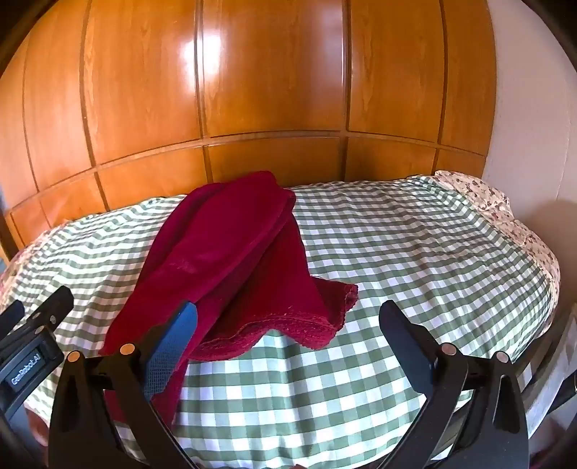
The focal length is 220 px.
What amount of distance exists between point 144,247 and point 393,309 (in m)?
0.451

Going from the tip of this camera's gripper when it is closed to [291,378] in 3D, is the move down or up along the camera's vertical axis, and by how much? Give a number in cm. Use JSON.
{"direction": "down", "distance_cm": 11.6}

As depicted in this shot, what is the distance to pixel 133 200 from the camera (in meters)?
0.617

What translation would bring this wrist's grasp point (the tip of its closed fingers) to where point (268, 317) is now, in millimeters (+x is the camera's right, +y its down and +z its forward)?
(-20, 39, 84)

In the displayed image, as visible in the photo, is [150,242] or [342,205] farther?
[342,205]

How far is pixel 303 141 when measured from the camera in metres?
0.605

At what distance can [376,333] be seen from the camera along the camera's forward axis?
25.6 centimetres

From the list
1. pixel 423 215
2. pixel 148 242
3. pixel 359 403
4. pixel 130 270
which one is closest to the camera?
pixel 359 403

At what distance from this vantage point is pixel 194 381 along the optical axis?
7.94 inches

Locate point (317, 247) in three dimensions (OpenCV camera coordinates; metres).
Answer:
(0.052, 0.010, 0.397)

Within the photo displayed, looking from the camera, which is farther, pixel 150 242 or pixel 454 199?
pixel 454 199

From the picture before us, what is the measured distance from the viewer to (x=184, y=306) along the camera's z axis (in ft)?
0.310

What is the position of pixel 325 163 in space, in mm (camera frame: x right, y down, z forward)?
(118, -241, 655)

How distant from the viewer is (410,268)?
34.8 centimetres

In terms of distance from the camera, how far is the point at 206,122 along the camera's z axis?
528 mm

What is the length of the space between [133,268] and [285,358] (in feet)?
1.015

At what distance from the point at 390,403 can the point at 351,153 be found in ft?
2.155

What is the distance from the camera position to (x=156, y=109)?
47.0 cm

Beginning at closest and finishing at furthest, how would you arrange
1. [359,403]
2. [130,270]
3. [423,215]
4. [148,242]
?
[359,403], [130,270], [148,242], [423,215]

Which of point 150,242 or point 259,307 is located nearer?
point 259,307

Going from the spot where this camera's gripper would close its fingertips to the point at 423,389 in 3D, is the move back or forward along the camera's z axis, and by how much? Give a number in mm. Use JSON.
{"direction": "back", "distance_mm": 71}

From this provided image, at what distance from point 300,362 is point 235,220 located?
0.913 feet

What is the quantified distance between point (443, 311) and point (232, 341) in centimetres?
30.0

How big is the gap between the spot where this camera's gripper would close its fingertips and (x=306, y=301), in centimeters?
11.4

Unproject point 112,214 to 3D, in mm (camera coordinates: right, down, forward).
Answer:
(-527, -82, 513)

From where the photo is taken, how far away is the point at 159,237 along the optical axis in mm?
369

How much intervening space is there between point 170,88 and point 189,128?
141 mm
